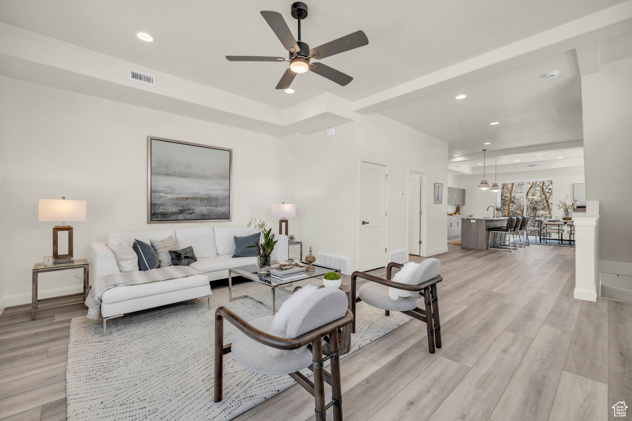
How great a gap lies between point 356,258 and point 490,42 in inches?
134

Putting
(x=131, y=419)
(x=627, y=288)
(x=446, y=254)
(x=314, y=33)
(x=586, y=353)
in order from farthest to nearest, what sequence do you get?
(x=446, y=254), (x=627, y=288), (x=314, y=33), (x=586, y=353), (x=131, y=419)

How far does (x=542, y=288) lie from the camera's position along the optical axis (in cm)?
404

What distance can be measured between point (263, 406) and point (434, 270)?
5.23 ft

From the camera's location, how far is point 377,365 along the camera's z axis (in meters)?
2.08

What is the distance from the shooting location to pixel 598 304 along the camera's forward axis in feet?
10.9

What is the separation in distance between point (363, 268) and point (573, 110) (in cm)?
465

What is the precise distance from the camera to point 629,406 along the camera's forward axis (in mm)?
1631

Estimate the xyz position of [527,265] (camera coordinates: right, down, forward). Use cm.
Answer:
(433, 113, 561)

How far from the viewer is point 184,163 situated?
4.44 m

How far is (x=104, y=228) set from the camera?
3797 mm

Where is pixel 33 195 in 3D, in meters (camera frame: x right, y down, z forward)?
(-3.44, -0.19, 3.33)

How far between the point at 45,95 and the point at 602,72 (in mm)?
6877

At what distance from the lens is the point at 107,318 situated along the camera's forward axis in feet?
9.14

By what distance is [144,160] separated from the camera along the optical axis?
13.5ft

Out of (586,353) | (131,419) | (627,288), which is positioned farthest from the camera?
(627,288)

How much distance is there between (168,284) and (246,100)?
120 inches

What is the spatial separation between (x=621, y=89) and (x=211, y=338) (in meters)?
5.41

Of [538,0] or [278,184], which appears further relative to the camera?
[278,184]

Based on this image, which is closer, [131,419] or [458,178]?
[131,419]

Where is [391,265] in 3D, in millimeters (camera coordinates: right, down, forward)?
(806, 581, 2920)

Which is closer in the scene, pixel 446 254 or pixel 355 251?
pixel 355 251

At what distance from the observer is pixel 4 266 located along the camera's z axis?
3207 mm
